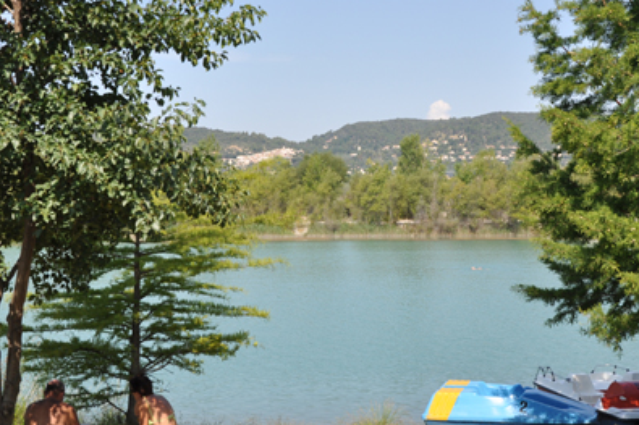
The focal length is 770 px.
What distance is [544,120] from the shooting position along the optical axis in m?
13.0

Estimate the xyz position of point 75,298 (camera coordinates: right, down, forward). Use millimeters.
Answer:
(-4009, 1413, 12769)

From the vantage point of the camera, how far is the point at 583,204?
42.3ft

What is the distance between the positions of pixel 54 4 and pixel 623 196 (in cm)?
932

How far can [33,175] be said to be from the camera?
8.69 meters

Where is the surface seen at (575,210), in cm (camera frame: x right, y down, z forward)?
(428, -3, 1266)

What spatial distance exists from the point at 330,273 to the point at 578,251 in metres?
39.5

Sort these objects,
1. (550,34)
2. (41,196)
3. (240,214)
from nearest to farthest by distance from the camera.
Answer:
(41,196) → (240,214) → (550,34)

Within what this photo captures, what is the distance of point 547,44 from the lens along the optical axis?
14.0 meters

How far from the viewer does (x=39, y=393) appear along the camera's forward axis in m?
15.6

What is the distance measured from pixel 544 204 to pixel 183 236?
20.4ft

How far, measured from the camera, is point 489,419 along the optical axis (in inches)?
569

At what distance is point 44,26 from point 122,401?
1005 cm

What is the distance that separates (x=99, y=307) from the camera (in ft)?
42.5

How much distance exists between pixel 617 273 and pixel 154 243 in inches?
304

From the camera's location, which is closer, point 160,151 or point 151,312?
point 160,151

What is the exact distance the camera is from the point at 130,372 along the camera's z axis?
13412mm

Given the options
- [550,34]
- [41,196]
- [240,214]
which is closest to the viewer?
[41,196]

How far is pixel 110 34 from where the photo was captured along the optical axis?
869 centimetres

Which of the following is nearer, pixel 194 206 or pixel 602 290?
pixel 194 206

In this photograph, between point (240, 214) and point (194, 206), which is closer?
point (194, 206)

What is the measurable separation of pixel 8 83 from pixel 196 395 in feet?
43.4

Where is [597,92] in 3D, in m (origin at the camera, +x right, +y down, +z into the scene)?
(4.94, -2.13, 13.44)
